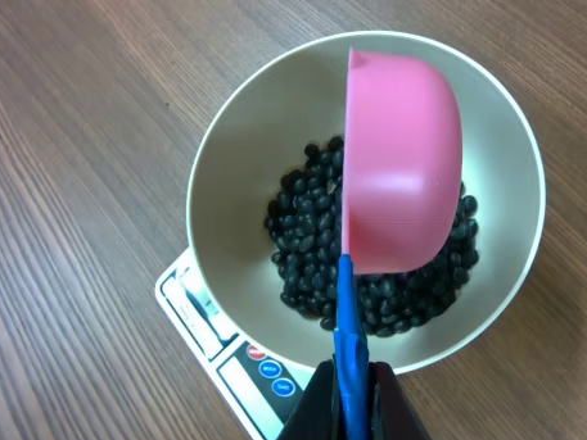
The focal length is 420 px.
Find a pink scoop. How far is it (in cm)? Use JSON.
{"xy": [402, 136], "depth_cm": 12.3}
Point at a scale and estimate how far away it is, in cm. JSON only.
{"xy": [260, 384], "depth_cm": 26.3}
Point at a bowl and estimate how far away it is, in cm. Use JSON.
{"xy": [281, 110], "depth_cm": 23.4}
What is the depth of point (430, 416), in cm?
25.8
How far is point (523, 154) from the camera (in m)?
0.188
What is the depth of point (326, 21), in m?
0.338
